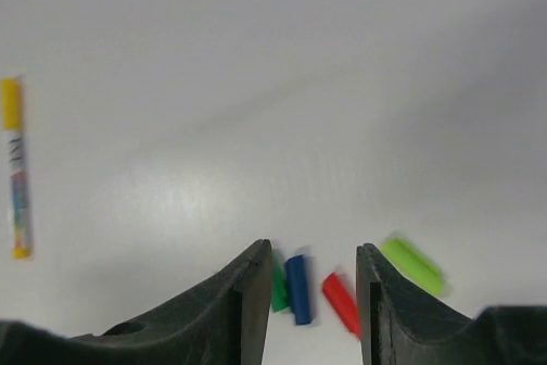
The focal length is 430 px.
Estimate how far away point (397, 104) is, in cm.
26.2
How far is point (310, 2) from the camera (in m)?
0.283
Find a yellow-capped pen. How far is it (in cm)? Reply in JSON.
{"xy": [10, 88], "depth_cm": 33.3}
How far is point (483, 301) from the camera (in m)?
0.238
